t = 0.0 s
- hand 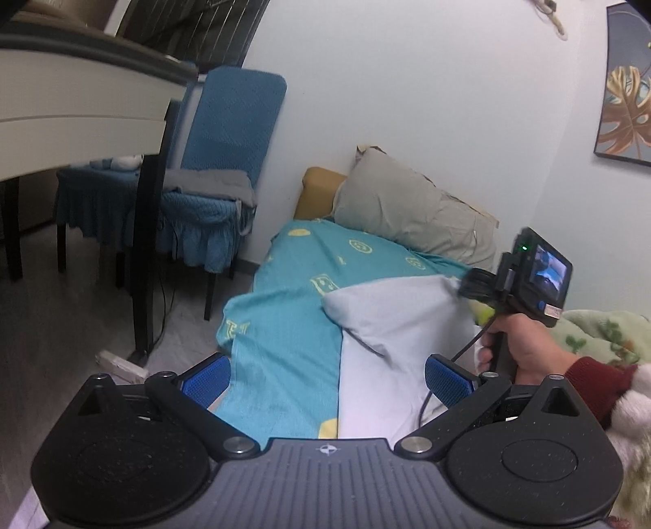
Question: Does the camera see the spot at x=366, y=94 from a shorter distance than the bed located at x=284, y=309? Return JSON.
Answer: {"answer": false}

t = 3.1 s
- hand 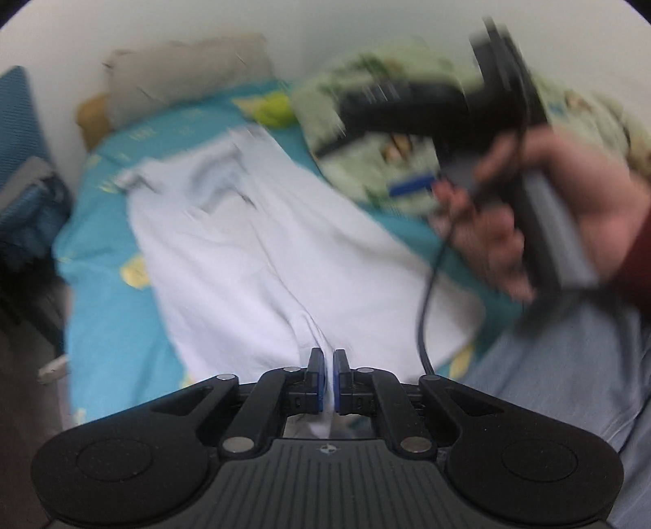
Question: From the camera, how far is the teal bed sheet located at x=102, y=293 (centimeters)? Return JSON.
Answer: {"answer_cm": 32.0}

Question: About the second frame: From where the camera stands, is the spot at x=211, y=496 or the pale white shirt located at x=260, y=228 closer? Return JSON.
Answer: {"answer": "spot at x=211, y=496"}

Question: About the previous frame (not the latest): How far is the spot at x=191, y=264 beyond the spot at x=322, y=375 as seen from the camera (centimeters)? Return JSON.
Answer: {"answer_cm": 55.2}

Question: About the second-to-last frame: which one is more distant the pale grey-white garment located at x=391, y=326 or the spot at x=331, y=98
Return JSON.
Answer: {"answer": "spot at x=331, y=98"}

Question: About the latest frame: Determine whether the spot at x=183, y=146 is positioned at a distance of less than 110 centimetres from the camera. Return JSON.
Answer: {"answer": true}

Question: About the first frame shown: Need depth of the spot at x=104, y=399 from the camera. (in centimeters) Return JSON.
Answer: {"answer_cm": 6.8}

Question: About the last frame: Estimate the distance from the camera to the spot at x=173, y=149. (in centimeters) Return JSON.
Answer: {"answer_cm": 63.2}

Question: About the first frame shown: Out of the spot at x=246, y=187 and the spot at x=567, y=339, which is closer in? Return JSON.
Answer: {"answer": "spot at x=567, y=339"}

